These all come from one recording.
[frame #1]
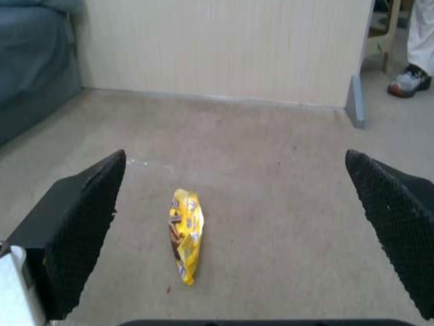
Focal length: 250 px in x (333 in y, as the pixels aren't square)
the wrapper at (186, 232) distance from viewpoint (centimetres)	53.8
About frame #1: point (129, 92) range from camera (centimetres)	118.5
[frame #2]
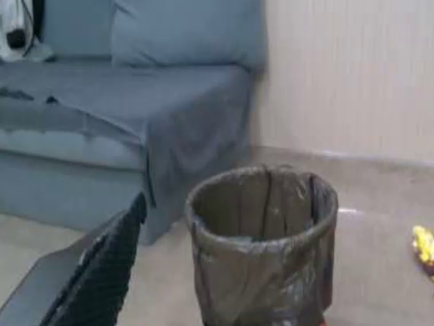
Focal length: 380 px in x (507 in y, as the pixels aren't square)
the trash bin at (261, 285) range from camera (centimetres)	52.3
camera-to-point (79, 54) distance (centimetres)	190.0
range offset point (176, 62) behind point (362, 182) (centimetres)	25.4
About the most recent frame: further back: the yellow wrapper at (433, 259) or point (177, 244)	point (177, 244)
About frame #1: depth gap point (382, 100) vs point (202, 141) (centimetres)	23.0
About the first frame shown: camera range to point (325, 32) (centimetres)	92.3
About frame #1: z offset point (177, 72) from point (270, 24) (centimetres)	16.5
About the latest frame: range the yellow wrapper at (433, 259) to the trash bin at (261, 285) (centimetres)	59.8
